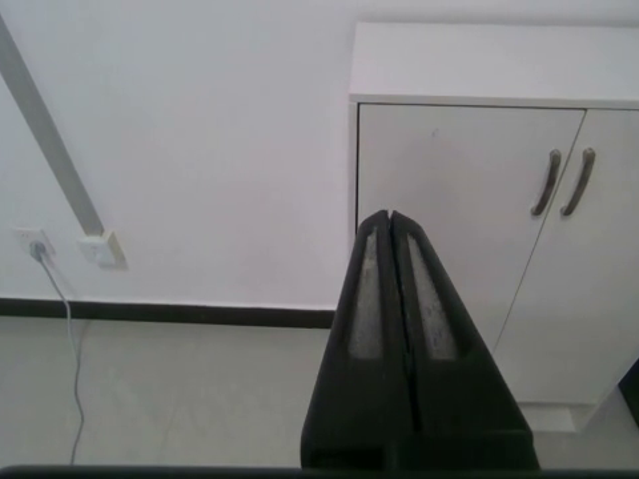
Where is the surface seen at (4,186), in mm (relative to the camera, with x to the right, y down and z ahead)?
(-737, -123, 1083)

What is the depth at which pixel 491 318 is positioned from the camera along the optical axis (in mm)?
783

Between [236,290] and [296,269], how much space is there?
20.1cm

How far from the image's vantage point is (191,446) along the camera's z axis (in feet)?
3.647

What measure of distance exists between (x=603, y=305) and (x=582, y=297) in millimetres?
50

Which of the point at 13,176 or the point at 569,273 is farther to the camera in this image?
the point at 13,176

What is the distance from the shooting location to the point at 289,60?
825mm

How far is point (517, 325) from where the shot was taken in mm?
791

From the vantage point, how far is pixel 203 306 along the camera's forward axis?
4.289 ft

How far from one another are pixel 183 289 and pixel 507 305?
2.931 feet

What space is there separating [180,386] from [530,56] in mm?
1138

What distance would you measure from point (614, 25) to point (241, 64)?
0.679 meters

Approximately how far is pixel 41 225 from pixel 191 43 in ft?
2.161

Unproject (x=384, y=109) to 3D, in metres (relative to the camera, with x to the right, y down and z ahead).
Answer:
(0.079, -0.158, 0.528)

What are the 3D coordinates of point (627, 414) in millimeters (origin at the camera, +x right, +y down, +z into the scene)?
(827, 471, 1092)

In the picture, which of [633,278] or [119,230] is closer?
[633,278]

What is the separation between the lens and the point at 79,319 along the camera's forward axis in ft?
4.575

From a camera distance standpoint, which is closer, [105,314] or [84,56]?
[84,56]

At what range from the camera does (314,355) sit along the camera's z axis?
4.145 feet

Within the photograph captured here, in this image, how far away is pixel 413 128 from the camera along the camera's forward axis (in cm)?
54.2

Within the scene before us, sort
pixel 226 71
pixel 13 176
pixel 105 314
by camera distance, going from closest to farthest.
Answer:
pixel 226 71
pixel 13 176
pixel 105 314

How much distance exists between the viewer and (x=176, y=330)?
134.8 cm

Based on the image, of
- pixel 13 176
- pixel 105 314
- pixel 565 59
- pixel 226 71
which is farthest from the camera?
pixel 105 314
